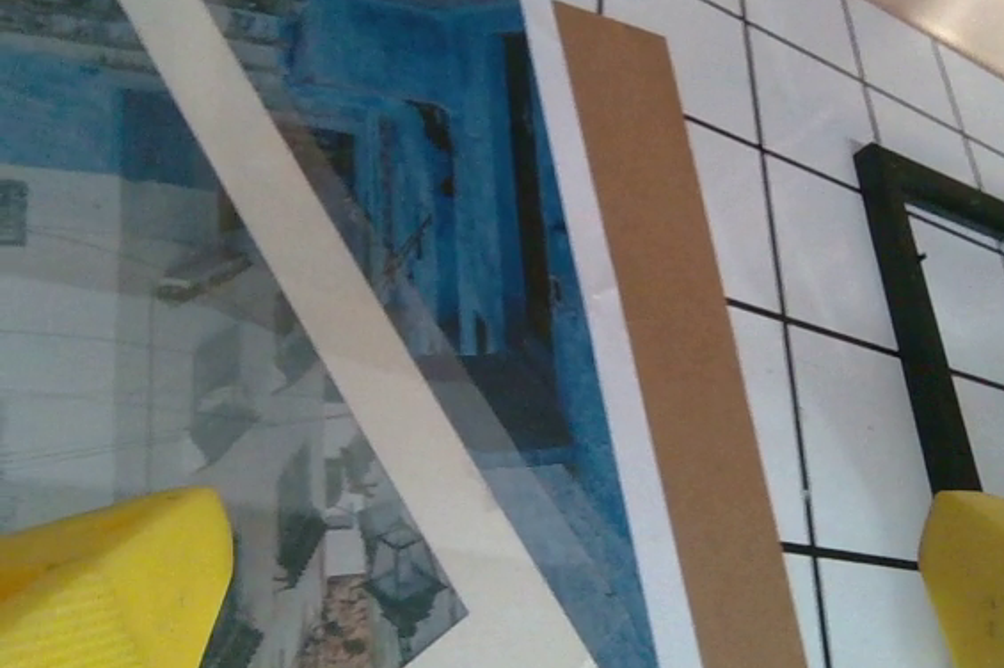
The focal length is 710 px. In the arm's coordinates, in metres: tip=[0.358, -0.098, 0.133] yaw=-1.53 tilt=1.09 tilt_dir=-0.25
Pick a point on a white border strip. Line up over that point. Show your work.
White border strip: pixel (516, 642)
Where the gripper would land: (348, 610)
Error right in the image ≈ 0.049 m
Error up in the image ≈ -0.006 m
Image right, in the arm's axes = (cos(yaw), sin(yaw)) = (cos(-1.53), sin(-1.53)) = (0.041, -0.999)
Image up, in the arm's axes = (-sin(yaw), cos(yaw)) = (0.999, 0.041)
Move = error right × image right + error up × image up = 0.049 × (0.041, -0.999) + (-0.006) × (0.999, 0.041) = (-0.004, -0.049) m
New position = tip + move = (0.358, -0.098) + (-0.004, -0.049) = (0.354, -0.147) m
Distance to move = √((-0.004)² + (-0.049)²) = 0.049 m
Lined up before the move (within 0.02 m)? 0.049 ≥ 0.02, so no
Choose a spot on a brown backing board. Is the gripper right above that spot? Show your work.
Brown backing board: pixel (622, 77)
Where the gripper would land: (348, 610)
Error right in the image ≈ 0.091 m
Error up in the image ≈ 0.236 m
Image right, in the arm's axes = (cos(yaw), sin(yaw)) = (cos(-1.53), sin(-1.53)) = (0.041, -0.999)
Image up, in the arm's axes = (-sin(yaw), cos(yaw)) = (0.999, 0.041)
Move = error right × image right + error up × image up = 0.091 × (0.041, -0.999) + 0.236 × (0.999, 0.041) = (0.239, -0.081) m
New position = tip + move = (0.358, -0.098) + (0.239, -0.081) = (0.597, -0.179) m
Distance to move = √(0.239² + (-0.081)²) = 0.252 m
Lined up (within 0.02 m)? 0.252 ≥ 0.02, so no
